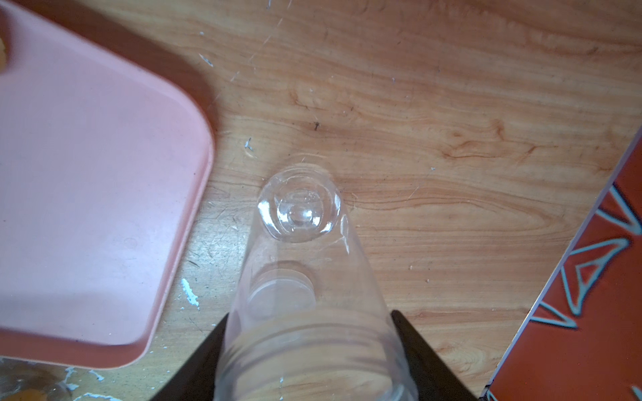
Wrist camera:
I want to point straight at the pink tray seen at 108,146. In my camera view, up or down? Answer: Up.
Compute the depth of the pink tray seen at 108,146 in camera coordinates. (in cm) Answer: Around 13.5 cm.
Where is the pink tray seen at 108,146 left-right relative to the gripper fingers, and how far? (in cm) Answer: 12.6 cm left.
